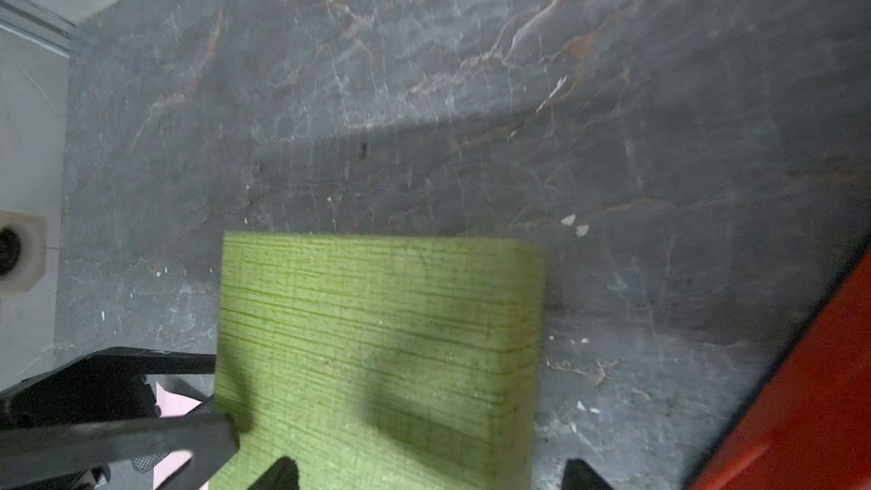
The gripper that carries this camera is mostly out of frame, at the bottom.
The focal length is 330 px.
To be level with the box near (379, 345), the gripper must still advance 0.026 meters.
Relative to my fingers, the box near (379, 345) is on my left.
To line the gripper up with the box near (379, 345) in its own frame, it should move 0.016 meters left and 0.023 meters up.
